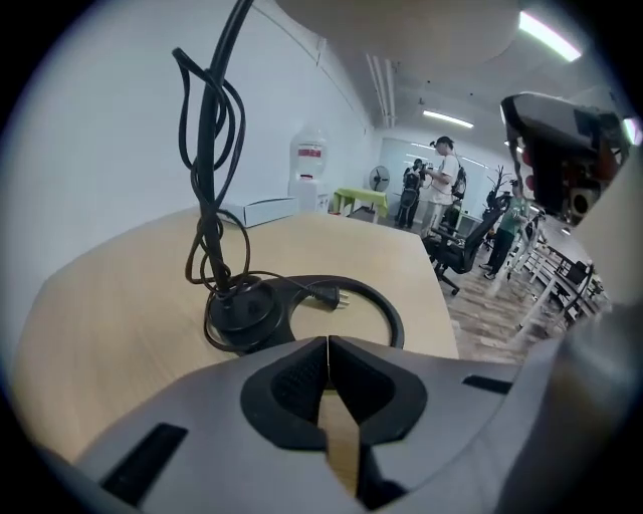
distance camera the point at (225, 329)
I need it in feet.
Somewhere near 0.4 ft.
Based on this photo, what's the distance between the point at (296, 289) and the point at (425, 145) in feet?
17.1 ft
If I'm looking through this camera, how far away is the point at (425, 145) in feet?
Close to 10.3 ft.
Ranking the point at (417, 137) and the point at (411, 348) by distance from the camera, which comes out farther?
The point at (417, 137) is further.
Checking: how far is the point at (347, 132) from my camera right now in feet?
About 6.6 ft.
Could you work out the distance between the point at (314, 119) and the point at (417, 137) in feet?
Roughly 12.6 ft in a straight line.
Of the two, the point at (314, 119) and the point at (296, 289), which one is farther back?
The point at (314, 119) is the more distant one.
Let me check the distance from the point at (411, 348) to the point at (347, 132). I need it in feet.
Straight line: 9.3 ft.
